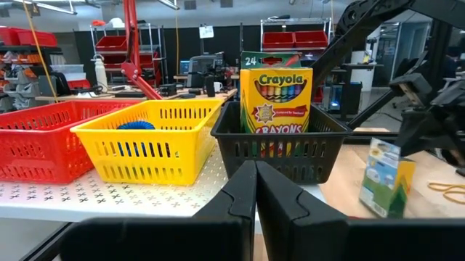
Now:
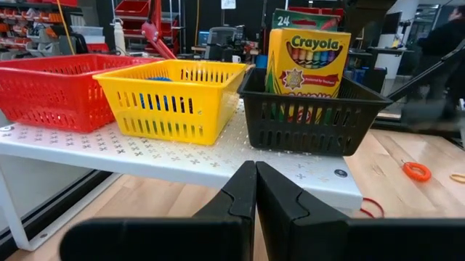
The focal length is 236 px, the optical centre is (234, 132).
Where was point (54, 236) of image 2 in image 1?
out of view
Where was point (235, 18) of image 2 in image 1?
[214, 45]
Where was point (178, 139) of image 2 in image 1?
[158, 182]
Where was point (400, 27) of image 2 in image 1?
[368, 44]
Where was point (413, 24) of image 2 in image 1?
[380, 40]
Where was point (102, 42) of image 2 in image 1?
[83, 78]
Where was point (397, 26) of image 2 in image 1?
[365, 43]
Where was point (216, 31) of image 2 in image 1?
[197, 60]
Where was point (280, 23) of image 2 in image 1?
[247, 63]
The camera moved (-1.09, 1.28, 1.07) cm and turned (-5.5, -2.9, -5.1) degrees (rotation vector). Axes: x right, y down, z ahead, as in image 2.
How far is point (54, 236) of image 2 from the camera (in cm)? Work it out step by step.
Same point in image 1: out of view, so can't triangulate
Depth by eye ≈ 27.6 cm
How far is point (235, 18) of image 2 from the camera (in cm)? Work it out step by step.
Same point in image 1: (214, 45)
Lens distortion: small
Corrected for the turn = (214, 45) rotated by (5.5, 2.9, 5.1) degrees = (235, 18)
Parallax in x = 235 − 235 = 0 px, too small to triangulate
Depth by eye ≈ 435.3 cm
